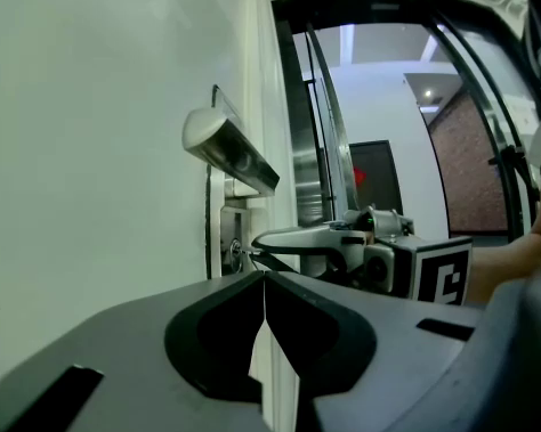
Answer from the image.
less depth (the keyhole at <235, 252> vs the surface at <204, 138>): the surface at <204, 138>
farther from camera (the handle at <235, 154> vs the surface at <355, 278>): the surface at <355, 278>
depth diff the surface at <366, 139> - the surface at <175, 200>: 1.959 m
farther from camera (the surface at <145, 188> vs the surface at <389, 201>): the surface at <389, 201>
